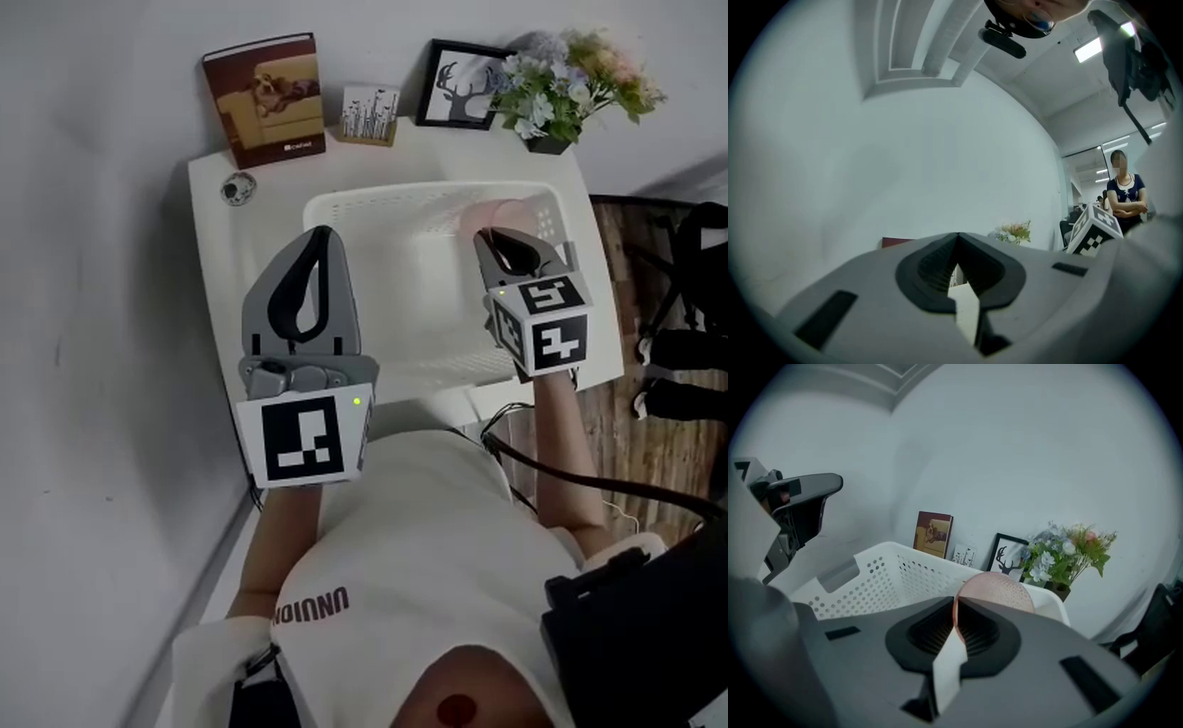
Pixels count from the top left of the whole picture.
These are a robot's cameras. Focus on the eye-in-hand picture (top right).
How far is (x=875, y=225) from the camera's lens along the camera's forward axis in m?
0.331

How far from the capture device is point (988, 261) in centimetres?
6.5

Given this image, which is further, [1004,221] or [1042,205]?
[1042,205]

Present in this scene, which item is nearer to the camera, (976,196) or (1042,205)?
(976,196)

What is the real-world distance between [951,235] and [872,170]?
42.5cm

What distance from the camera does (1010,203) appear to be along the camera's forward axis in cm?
64.5

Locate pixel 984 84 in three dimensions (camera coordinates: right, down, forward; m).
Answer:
(0.273, -0.939, 0.816)

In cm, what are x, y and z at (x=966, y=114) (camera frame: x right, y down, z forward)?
(6.6, -42.7, 62.0)

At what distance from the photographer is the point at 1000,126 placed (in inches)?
29.64

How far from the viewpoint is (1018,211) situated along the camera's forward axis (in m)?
0.668

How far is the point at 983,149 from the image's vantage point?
0.621 meters

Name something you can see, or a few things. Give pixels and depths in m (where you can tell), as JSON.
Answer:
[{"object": "person", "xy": [1122, 195]}, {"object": "flowers", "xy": [1014, 231], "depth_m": 0.504}]

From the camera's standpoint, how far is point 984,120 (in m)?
0.683

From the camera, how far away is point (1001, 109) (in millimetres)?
825

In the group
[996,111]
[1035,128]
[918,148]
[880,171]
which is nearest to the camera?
[880,171]

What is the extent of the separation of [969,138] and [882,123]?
46.1 cm

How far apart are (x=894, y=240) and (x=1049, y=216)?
137.6 centimetres

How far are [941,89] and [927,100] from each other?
0.163 meters
